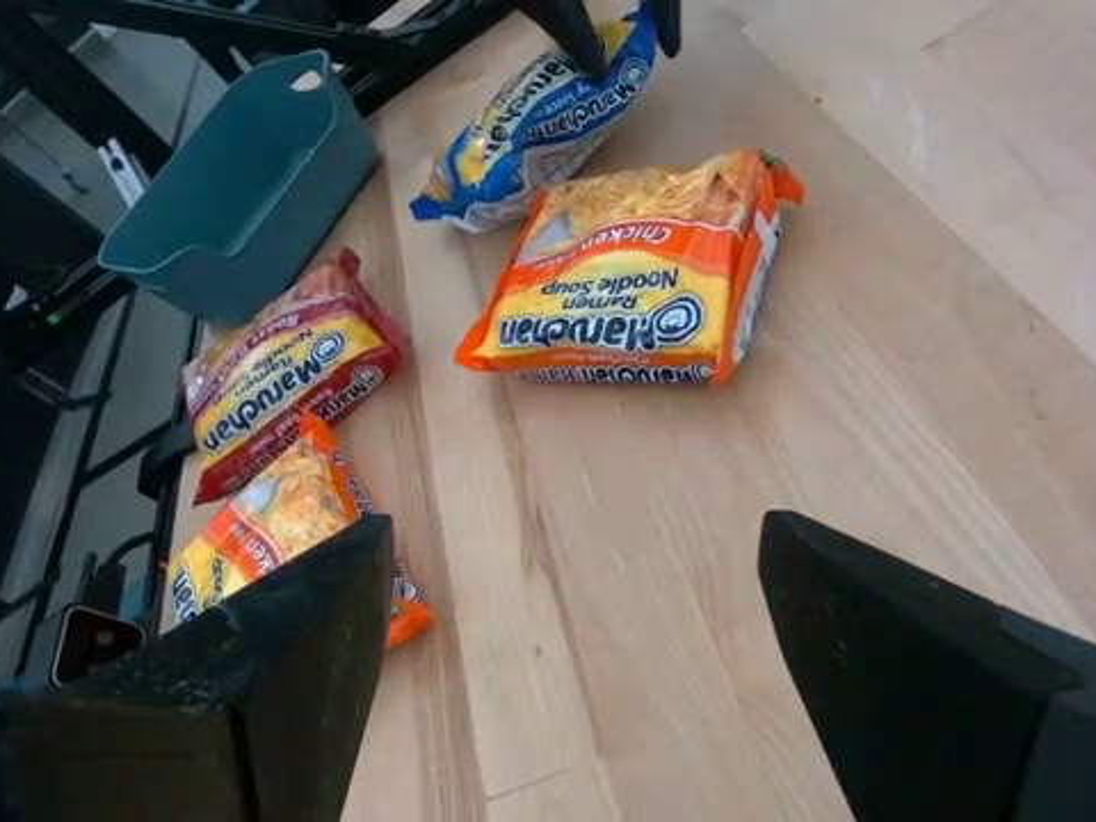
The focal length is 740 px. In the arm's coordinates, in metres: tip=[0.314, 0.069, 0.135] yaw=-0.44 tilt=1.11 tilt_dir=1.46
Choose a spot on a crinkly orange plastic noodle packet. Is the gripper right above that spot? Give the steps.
Crinkly orange plastic noodle packet: at (629, 288)
Going straight down, the gripper lands at: (822, 749)
Offset right in the picture ≈ -0.025 m
Offset up in the picture ≈ 0.171 m
Picture right, in the arm's axes = (cos(yaw), sin(yaw)) = (cos(-0.44), sin(-0.44)) = (0.905, -0.426)
Picture up, in the arm's axes = (-sin(yaw), cos(yaw)) = (0.426, 0.905)
Move = offset right × picture right + offset up × picture up = -0.025 × (0.905, -0.426) + 0.171 × (0.426, 0.905) = (0.050, 0.165) m
Target = tip + move = (0.314, 0.069) + (0.050, 0.165) = (0.364, 0.234) m
Distance to move = √(0.050² + 0.165²) = 0.172 m
Lined up (within 0.02 m)? 0.172 ≥ 0.02, so no
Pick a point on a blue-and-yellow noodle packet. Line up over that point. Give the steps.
Blue-and-yellow noodle packet: at (549, 117)
Going straight down, the gripper lands at: (822, 749)
Offset right in the picture ≈ -0.044 m
Offset up in the picture ≈ 0.281 m
Picture right, in the arm's axes = (cos(yaw), sin(yaw)) = (cos(-0.44), sin(-0.44)) = (0.905, -0.426)
Picture up, in the arm's axes = (-sin(yaw), cos(yaw)) = (0.426, 0.905)
Move = offset right × picture right + offset up × picture up = -0.044 × (0.905, -0.426) + 0.281 × (0.426, 0.905) = (0.080, 0.273) m
Target = tip + move = (0.314, 0.069) + (0.080, 0.273) = (0.394, 0.342) m
Distance to move = √(0.080² + 0.273²) = 0.284 m
Lined up before the move (within 0.02 m)? 0.284 ≥ 0.02, so no
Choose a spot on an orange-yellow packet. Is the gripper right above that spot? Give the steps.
Orange-yellow packet: at (300, 503)
Going straight down, the gripper lands at: (822, 749)
Offset right in the picture ≈ -0.191 m
Offset up in the picture ≈ 0.121 m
Picture right, in the arm's axes = (cos(yaw), sin(yaw)) = (cos(-0.44), sin(-0.44)) = (0.905, -0.426)
Picture up, in the arm's axes = (-sin(yaw), cos(yaw)) = (0.426, 0.905)
Move = offset right × picture right + offset up × picture up = -0.191 × (0.905, -0.426) + 0.121 × (0.426, 0.905) = (-0.121, 0.191) m
Target = tip + move = (0.314, 0.069) + (-0.121, 0.191) = (0.193, 0.260) m
Distance to move = √((-0.121)² + 0.191²) = 0.226 m
Lined up (within 0.02 m)? 0.226 ≥ 0.02, so no
